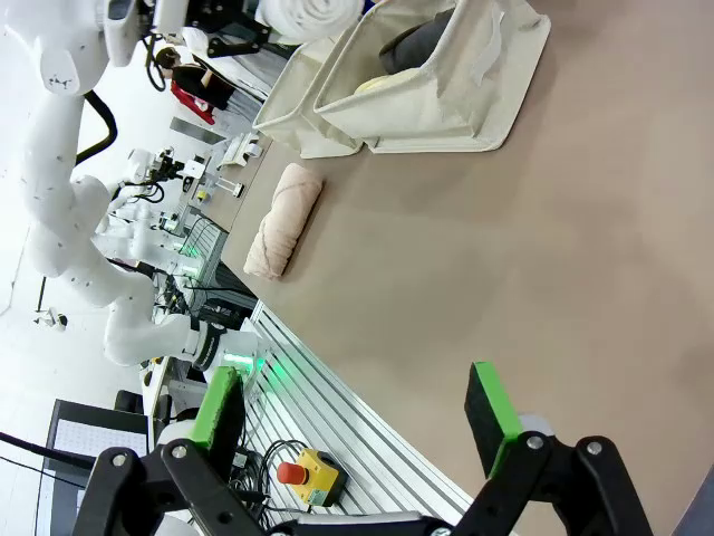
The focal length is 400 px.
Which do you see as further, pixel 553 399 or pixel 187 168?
pixel 187 168

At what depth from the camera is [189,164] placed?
1.801 metres

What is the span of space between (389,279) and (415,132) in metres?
0.178

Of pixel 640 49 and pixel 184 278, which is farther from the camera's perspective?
pixel 184 278

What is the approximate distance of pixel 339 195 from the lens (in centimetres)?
66.5

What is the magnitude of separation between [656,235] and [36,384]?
5030 mm

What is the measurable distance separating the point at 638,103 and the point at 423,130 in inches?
9.33

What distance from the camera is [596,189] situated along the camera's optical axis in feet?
0.973

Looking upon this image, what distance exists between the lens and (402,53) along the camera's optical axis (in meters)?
0.493

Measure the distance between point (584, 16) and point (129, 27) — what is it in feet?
1.625

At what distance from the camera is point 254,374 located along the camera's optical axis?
1.016 metres

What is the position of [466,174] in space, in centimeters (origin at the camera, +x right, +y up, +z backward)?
(12.4, 11.6, -43.7)

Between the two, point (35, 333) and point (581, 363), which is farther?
point (35, 333)

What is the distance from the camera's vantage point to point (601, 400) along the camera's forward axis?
238 millimetres

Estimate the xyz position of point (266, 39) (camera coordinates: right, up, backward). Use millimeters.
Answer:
(-98, 250, -364)

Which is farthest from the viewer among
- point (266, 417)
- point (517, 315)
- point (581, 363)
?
point (266, 417)

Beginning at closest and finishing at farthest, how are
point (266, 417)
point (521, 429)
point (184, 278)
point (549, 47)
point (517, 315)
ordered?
point (521, 429)
point (517, 315)
point (549, 47)
point (266, 417)
point (184, 278)

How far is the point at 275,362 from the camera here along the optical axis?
97.5cm

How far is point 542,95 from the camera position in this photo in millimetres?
376

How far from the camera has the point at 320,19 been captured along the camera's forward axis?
0.965 feet

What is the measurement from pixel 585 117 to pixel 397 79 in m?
0.191

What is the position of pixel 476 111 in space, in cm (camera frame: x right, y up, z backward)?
(12.5, 17.5, -38.5)

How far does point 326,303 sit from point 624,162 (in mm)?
428
